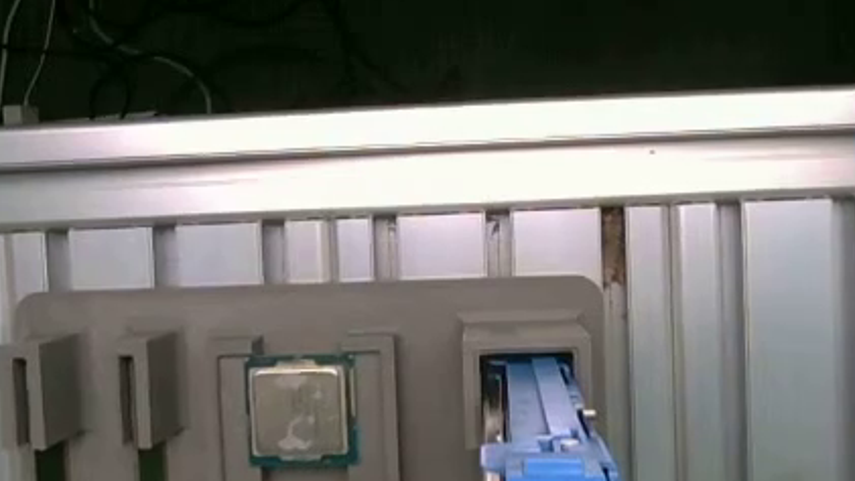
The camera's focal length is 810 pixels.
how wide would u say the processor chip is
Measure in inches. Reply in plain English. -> That'd be about 1.3 inches.
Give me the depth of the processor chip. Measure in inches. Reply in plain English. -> The processor chip sits about 10.5 inches away.
